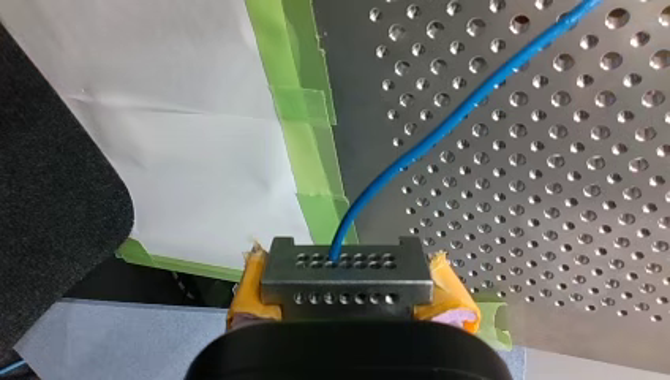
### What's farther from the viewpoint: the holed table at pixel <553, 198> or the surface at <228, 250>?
The surface at <228, 250>

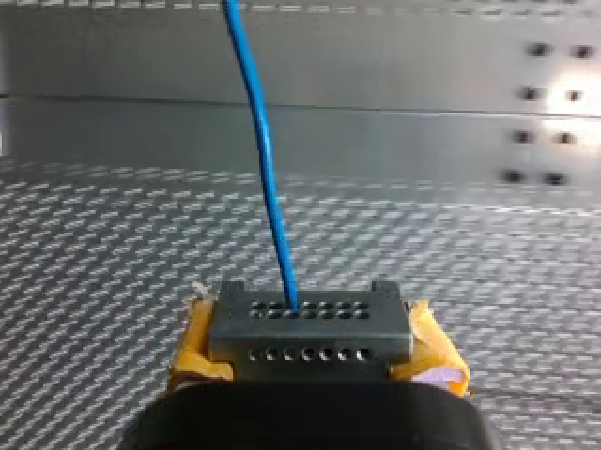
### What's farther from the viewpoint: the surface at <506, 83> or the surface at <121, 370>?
The surface at <121, 370>

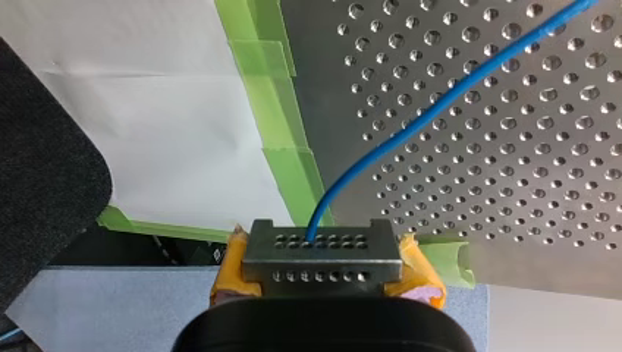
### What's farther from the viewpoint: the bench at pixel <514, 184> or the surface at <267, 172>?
The surface at <267, 172>

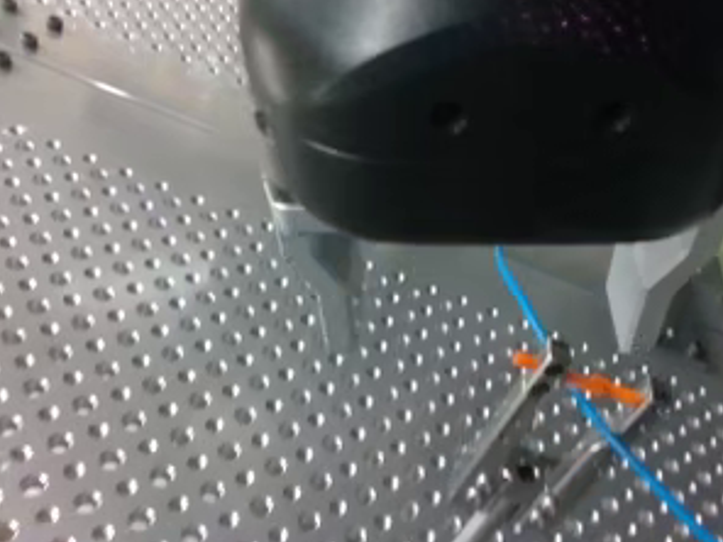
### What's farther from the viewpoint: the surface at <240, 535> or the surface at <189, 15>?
The surface at <189, 15>

